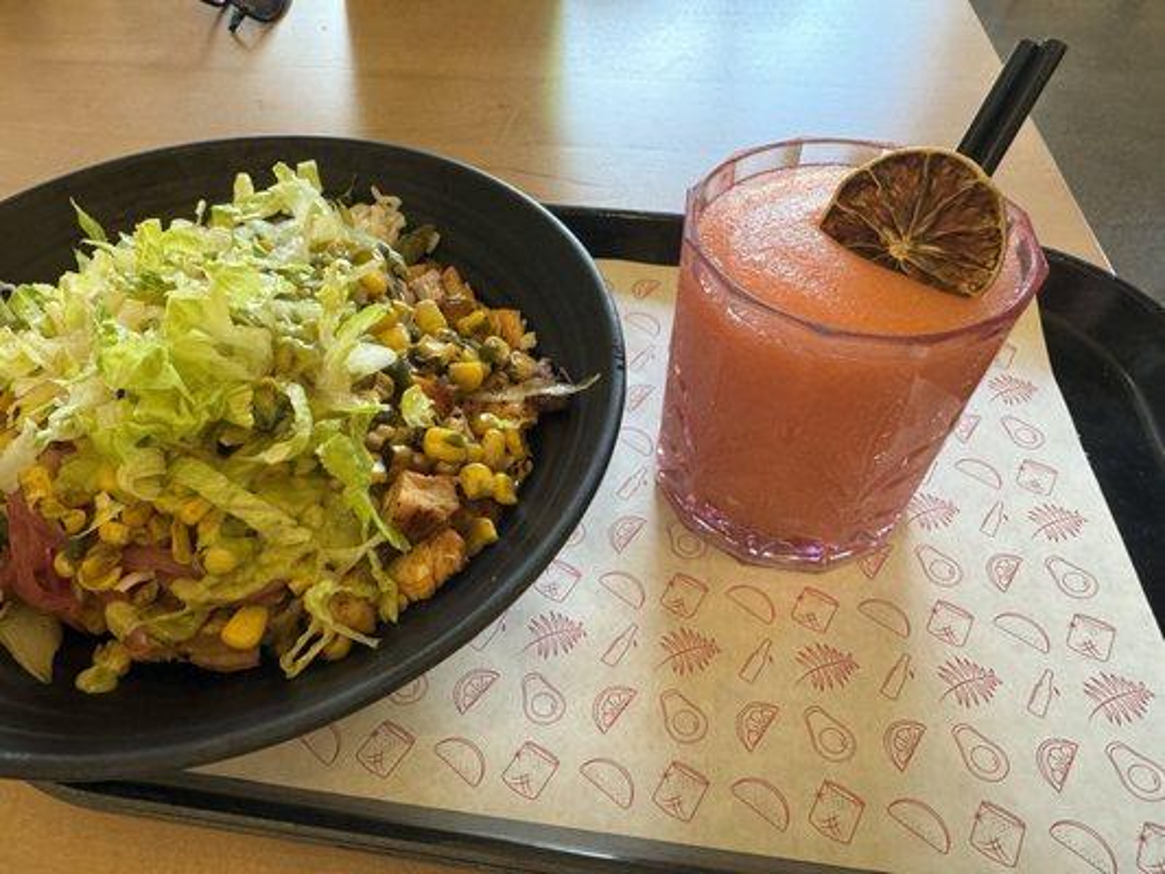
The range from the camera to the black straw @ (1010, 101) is 312 mm.
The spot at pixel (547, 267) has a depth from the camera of 382 mm.
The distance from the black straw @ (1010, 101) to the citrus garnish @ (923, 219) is 38 mm.
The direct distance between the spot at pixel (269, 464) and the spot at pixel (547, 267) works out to 109 mm.
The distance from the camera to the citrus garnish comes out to 307 mm.
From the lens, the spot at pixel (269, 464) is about 321 mm away.
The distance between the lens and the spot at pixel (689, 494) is 374 mm.
